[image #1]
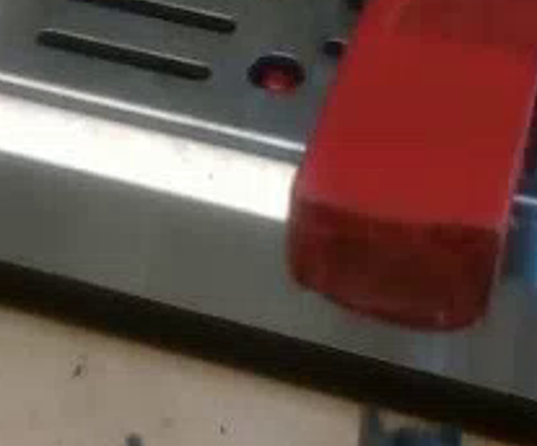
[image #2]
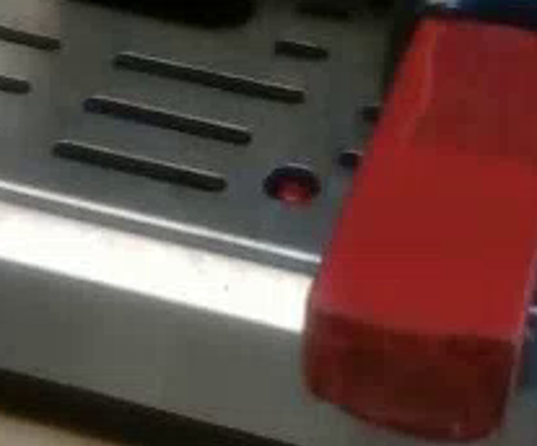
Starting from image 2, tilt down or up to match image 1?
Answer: down
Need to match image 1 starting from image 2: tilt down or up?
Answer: down
